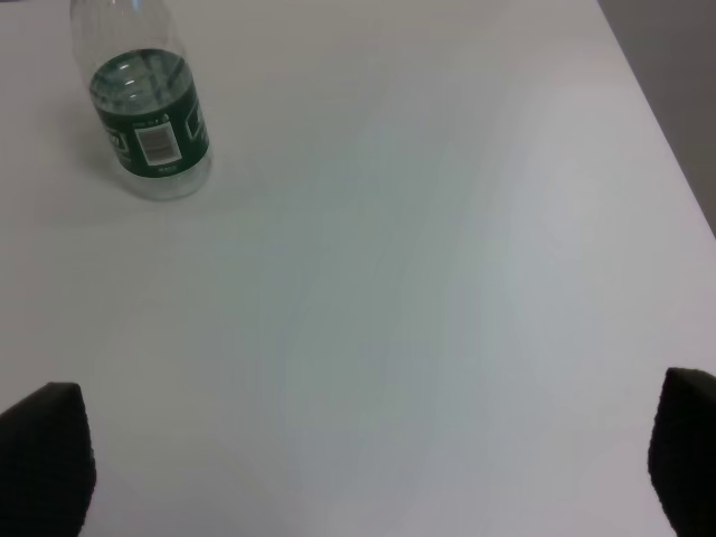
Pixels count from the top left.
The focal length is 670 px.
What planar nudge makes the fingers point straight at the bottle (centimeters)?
12.8 to the left; 4.5 up
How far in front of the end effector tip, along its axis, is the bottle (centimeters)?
29.3
